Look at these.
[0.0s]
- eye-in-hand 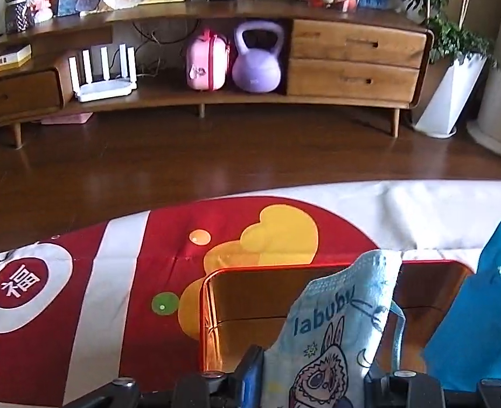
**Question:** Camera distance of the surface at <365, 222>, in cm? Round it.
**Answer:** 37 cm

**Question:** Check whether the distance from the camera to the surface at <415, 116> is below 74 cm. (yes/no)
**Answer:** no

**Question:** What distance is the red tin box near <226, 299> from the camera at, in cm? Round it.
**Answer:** 25 cm

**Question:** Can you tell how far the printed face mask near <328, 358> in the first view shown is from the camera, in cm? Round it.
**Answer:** 12 cm

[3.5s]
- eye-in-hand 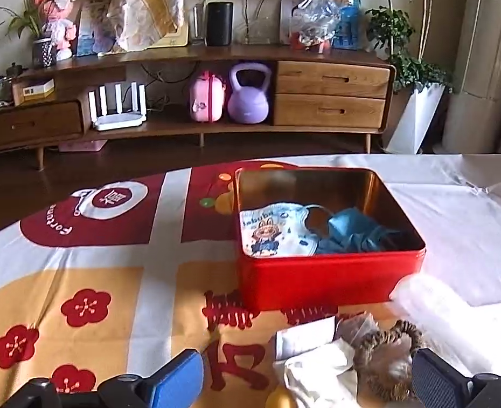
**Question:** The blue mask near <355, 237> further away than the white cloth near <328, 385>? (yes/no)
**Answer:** yes

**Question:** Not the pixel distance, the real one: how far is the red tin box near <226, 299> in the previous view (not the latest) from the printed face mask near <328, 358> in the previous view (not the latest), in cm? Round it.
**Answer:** 14 cm

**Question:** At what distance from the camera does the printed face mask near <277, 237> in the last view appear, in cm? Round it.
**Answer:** 43 cm

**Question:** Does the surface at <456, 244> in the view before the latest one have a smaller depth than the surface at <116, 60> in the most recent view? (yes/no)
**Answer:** yes

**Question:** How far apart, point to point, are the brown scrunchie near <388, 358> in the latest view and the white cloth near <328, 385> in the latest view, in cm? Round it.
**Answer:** 7 cm

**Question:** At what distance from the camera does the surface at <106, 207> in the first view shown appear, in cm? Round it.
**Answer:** 118 cm

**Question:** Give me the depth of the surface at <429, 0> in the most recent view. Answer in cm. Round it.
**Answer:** 157 cm

